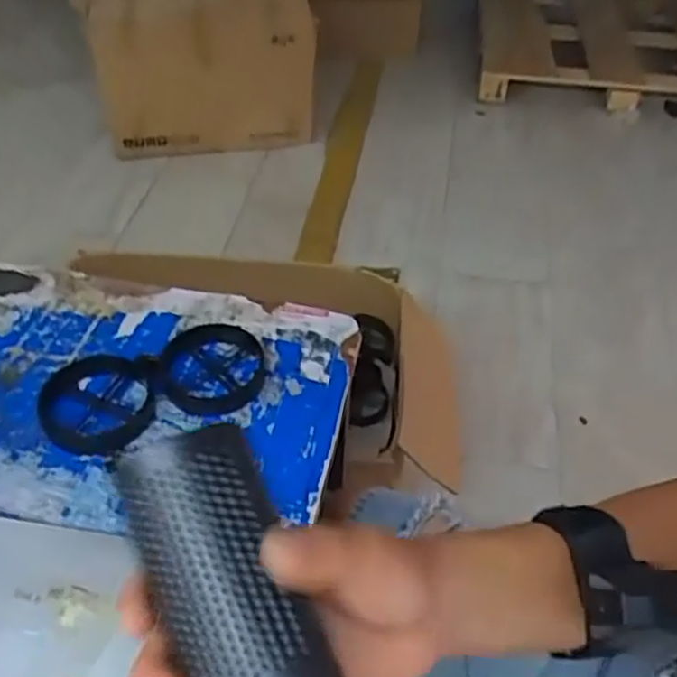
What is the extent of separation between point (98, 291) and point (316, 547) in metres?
0.608

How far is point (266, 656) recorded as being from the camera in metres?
0.238

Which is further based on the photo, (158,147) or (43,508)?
(158,147)

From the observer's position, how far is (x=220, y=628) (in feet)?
0.780

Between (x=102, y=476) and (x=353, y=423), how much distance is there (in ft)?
2.286

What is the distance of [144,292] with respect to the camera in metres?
0.790

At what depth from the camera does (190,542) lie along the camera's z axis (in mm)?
247

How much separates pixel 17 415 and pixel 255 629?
0.502 metres

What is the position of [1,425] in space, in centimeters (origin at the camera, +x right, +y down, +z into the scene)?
(-30.9, 8.0, 65.9)

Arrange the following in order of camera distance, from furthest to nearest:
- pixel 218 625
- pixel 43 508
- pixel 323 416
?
pixel 323 416 → pixel 43 508 → pixel 218 625

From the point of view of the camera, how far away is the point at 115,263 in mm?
1389

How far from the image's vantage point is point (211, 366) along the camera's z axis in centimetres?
71.4

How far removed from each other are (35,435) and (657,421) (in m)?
1.470

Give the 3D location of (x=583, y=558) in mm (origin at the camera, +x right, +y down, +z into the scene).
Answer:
(119, 107, 347)

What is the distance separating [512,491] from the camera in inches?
57.38

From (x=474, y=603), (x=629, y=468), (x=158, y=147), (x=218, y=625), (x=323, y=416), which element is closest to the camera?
(x=218, y=625)

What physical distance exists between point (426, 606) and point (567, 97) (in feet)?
8.678

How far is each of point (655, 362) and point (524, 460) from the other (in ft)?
1.818

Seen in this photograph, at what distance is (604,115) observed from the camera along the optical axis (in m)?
2.559

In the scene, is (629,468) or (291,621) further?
(629,468)

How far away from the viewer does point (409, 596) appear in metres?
0.293

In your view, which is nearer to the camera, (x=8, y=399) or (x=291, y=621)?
(x=291, y=621)

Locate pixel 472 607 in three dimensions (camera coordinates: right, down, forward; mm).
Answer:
(60, 121, 321)
